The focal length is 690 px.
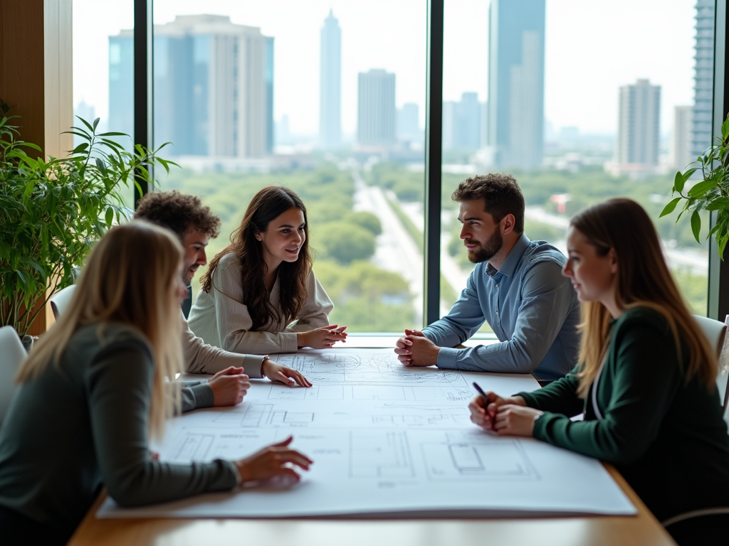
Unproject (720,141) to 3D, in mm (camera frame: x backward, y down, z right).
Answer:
(-3102, -597, 1612)

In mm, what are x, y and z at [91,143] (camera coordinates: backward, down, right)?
(-2693, -507, -1072)

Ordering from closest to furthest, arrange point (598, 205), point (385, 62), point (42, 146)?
point (598, 205), point (42, 146), point (385, 62)

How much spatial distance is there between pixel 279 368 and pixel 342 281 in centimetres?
245

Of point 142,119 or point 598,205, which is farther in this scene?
point 142,119

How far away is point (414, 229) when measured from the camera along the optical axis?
3.62 meters

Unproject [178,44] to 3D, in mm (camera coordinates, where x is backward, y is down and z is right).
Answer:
(-3439, -1148, -934)

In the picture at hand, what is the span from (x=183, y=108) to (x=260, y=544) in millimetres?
2856

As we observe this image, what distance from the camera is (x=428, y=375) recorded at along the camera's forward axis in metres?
2.16

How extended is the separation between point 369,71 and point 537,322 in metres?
1.81

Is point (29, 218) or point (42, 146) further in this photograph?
point (42, 146)

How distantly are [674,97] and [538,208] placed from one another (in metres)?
0.91

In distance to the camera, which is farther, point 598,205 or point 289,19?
point 289,19

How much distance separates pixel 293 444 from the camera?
1504mm

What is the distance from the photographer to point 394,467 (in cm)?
138

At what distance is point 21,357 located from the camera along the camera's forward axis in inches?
74.3

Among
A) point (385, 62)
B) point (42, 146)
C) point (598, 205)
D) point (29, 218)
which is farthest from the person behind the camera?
point (385, 62)

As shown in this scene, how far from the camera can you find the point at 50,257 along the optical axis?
2533 mm

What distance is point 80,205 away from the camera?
99.3 inches

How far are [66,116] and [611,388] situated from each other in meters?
2.73

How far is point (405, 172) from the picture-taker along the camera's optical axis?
359 centimetres

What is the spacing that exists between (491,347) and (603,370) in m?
0.68

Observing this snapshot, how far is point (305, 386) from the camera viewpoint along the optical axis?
78.5 inches
